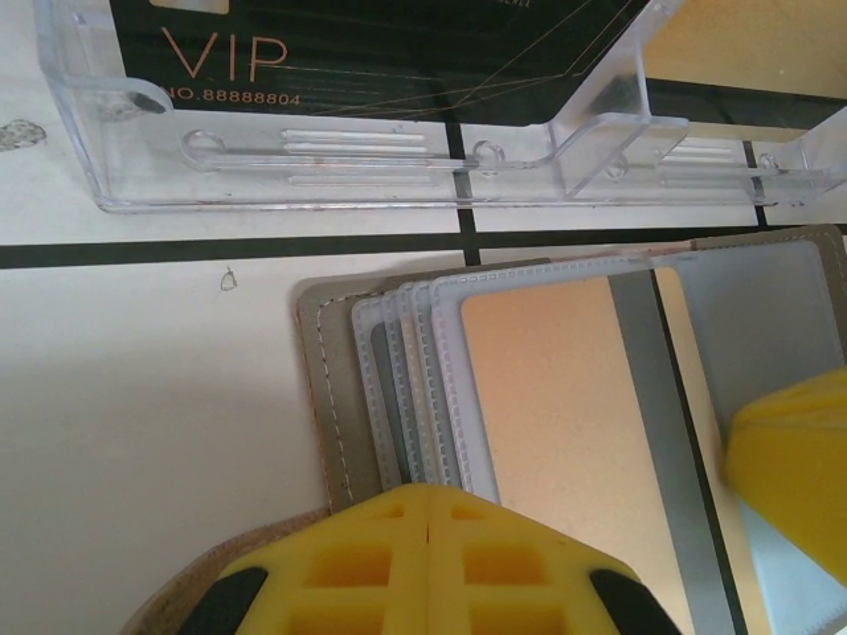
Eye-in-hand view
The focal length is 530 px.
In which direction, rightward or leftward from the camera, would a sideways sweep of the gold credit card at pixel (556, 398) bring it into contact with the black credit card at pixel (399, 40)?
Leftward
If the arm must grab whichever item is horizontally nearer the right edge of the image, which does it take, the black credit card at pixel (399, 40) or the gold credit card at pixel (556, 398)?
The gold credit card
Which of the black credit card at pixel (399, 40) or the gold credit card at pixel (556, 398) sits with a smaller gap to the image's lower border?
The gold credit card
